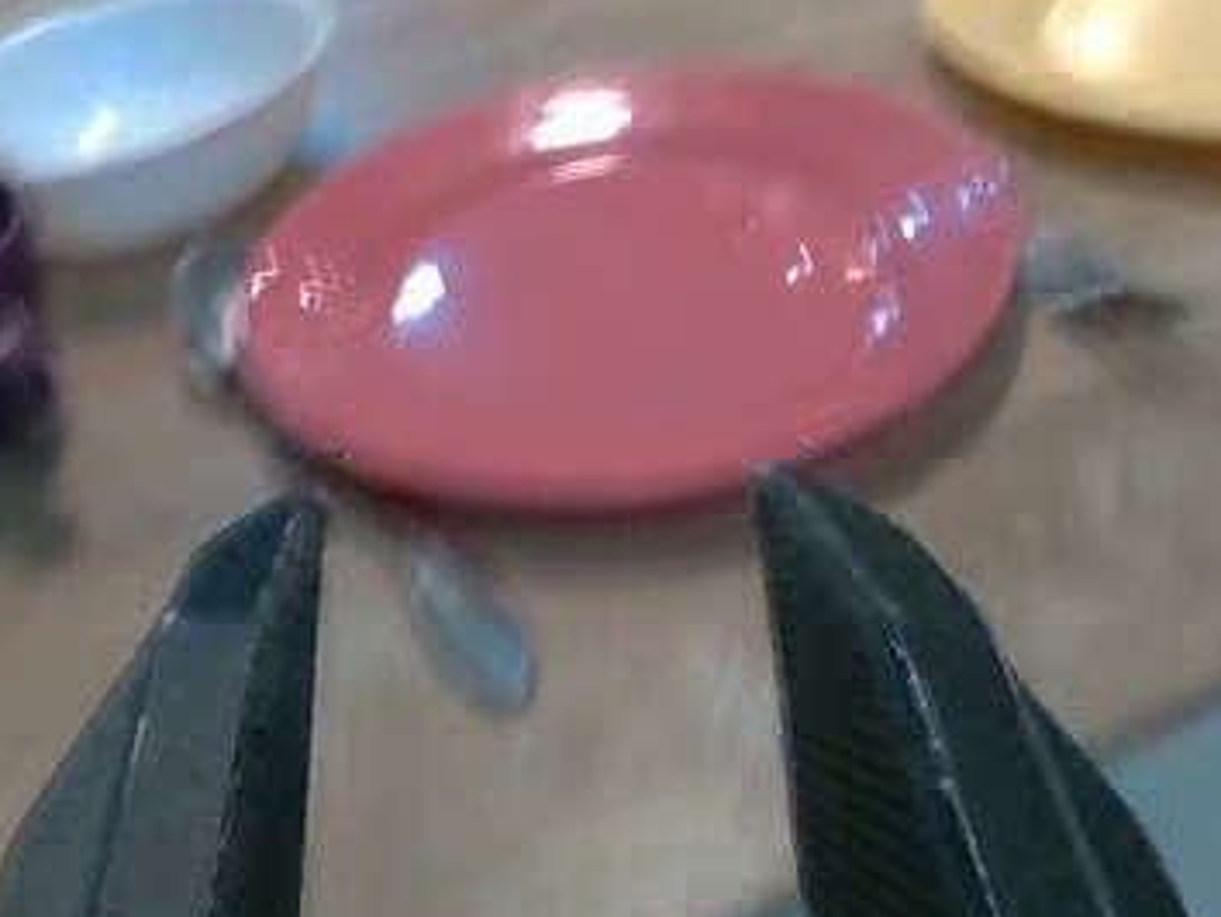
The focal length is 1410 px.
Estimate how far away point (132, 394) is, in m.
0.409
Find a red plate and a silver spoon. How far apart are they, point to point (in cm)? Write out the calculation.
Red plate: at (605, 287), depth ≈ 39.3 cm
Silver spoon: at (474, 639), depth ≈ 29.8 cm
Difference across the image ≈ 8.8 cm
Depth difference = 39.3 - 29.8 = 9.5 cm
Total distance = sqrt(difference across the image^2 + depth difference^2) = sqrt(8.8^2 + 9.5^2) = 12.9 cm
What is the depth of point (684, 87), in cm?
45.9
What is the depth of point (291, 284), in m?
0.409
